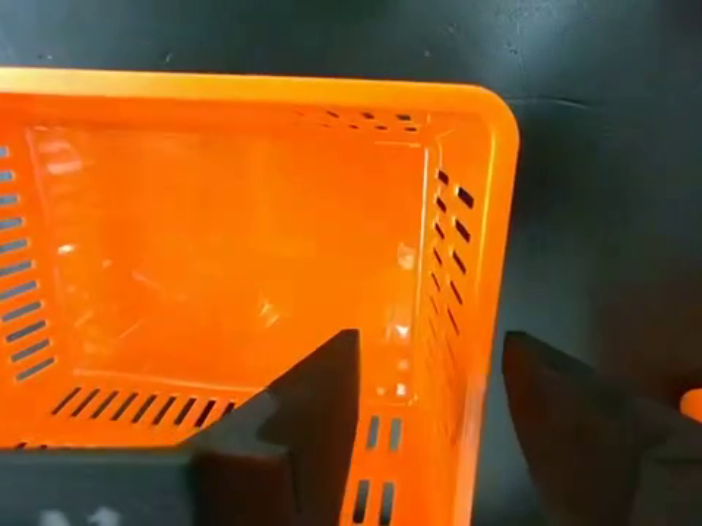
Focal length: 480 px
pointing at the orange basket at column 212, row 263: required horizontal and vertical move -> Left 2.7 inches, up 0.1 inches
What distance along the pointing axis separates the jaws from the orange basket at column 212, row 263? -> 2.0 inches
